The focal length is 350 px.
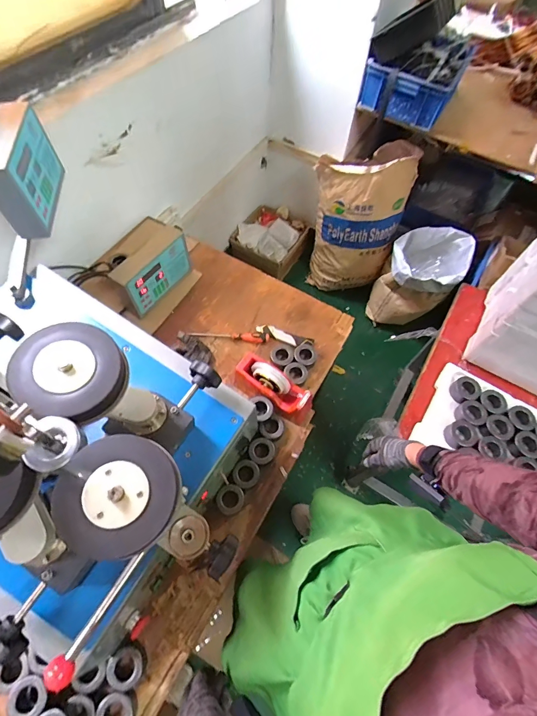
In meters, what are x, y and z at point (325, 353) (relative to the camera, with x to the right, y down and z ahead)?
(0.158, -0.013, 0.972)

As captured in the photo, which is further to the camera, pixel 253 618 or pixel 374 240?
pixel 374 240

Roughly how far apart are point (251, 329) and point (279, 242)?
3.000 ft

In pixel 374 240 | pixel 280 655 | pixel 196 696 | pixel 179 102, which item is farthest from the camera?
pixel 374 240

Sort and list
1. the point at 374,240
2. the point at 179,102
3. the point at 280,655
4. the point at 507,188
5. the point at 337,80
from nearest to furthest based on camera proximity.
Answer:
the point at 280,655
the point at 179,102
the point at 337,80
the point at 374,240
the point at 507,188

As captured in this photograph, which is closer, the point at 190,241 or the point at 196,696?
the point at 196,696

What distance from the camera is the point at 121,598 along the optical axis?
21.19 inches

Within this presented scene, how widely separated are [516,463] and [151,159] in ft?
4.239

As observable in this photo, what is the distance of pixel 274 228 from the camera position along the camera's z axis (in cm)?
174.8

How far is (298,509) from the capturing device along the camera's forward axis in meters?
1.301

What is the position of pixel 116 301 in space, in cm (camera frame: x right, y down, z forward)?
(-42.1, -15.8, 98.0)

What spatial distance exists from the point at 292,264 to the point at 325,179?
0.449 metres

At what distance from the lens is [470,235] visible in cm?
148.2

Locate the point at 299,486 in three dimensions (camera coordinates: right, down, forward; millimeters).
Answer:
(121, 503, 1385)

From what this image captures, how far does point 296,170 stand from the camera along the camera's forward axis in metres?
1.645

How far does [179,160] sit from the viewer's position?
1.217 m

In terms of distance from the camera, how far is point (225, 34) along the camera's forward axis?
45.87 inches

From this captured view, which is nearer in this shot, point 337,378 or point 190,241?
point 190,241

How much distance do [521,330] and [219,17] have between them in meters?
1.254

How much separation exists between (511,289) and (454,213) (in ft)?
4.102

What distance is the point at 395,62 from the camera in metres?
1.123

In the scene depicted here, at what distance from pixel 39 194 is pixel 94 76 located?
1.422 feet

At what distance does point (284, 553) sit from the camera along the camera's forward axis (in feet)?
4.220
